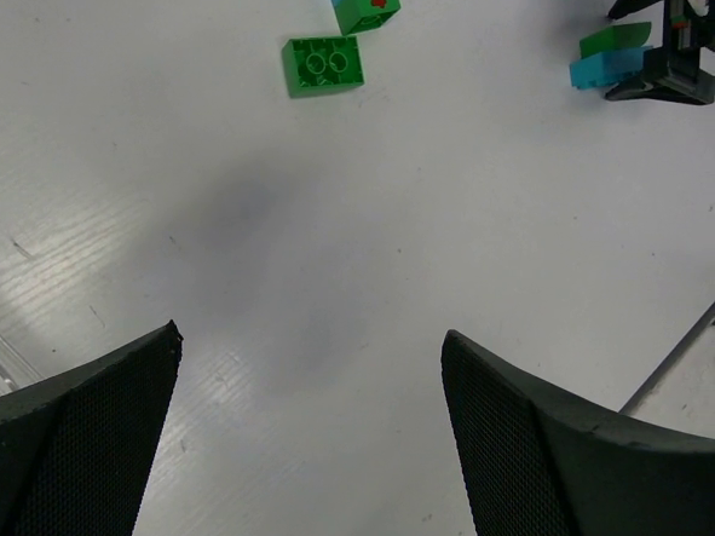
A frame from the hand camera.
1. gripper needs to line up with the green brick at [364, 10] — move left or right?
right
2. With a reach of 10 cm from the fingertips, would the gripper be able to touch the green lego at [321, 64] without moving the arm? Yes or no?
No.
